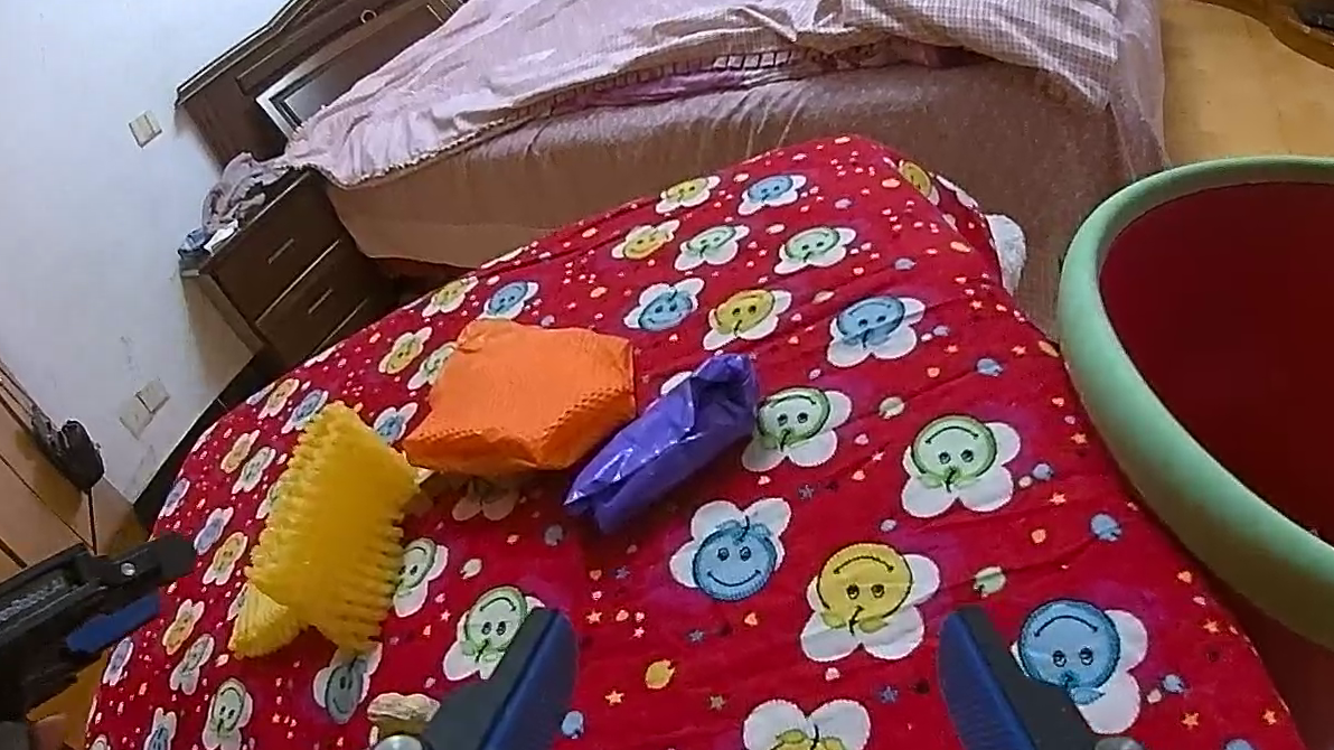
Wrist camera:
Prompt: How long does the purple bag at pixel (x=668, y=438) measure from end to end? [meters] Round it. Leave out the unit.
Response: 0.07

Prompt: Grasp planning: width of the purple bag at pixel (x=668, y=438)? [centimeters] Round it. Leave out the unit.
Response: 3

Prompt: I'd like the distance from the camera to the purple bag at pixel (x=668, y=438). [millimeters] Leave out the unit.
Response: 221

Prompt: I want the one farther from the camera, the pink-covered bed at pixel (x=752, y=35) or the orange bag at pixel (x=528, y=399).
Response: pink-covered bed

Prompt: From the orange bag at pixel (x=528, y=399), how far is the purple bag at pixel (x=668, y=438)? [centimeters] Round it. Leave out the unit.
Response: 6

